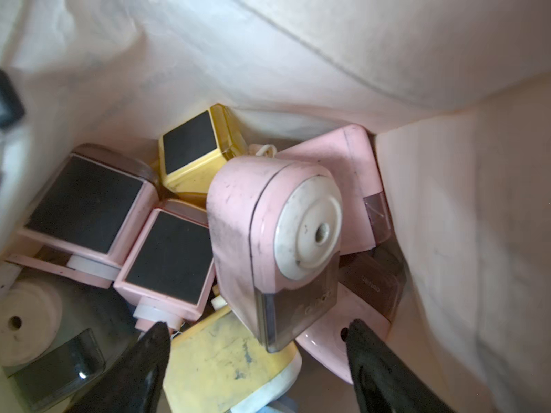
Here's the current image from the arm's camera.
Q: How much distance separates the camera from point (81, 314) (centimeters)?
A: 16 cm
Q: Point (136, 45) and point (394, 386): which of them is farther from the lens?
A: Point (136, 45)
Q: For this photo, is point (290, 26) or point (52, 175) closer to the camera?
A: Point (290, 26)
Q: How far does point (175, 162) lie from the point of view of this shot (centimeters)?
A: 15 cm
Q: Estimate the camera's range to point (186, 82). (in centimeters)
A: 13 cm
